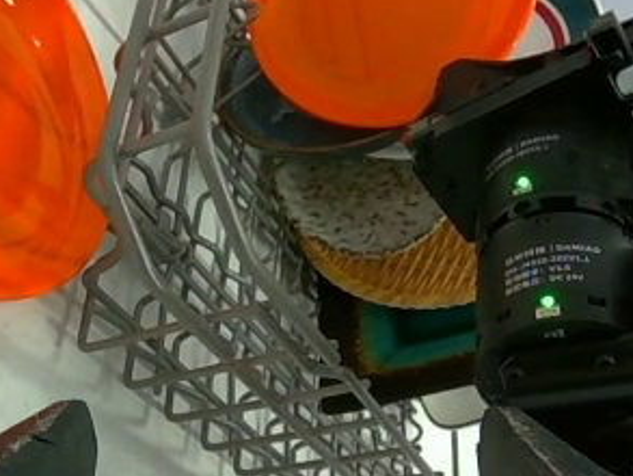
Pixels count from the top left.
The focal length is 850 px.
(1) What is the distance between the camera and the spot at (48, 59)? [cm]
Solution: 33.5 cm
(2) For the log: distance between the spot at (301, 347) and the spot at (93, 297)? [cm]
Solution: 8.6 cm
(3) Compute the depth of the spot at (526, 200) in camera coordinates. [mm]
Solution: 289 mm
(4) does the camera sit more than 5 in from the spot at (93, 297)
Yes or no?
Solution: yes
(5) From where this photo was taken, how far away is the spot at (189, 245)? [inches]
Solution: 15.7 in
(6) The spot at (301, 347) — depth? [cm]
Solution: 29.3 cm
